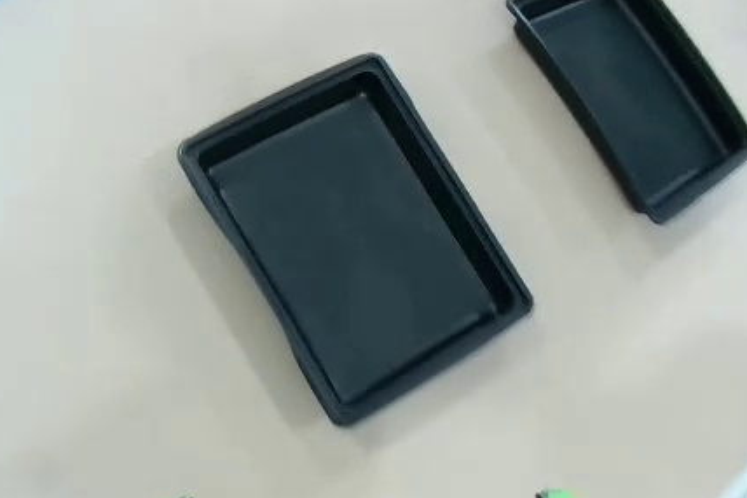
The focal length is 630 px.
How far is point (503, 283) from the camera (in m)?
0.372
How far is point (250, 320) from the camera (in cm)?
36.6
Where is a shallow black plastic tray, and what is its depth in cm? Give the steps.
Location: (384, 275)
Edge pixels: (275, 94), (437, 370)
Size in pixels = √((437 − 275)² + (370 − 94)²) = 320 px
Actual size ≈ 18.7 cm
Distance = focal length × actual size ÷ size in pixels = 630 × 18.7 ÷ 320 = 36.8 cm
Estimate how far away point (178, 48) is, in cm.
37.9
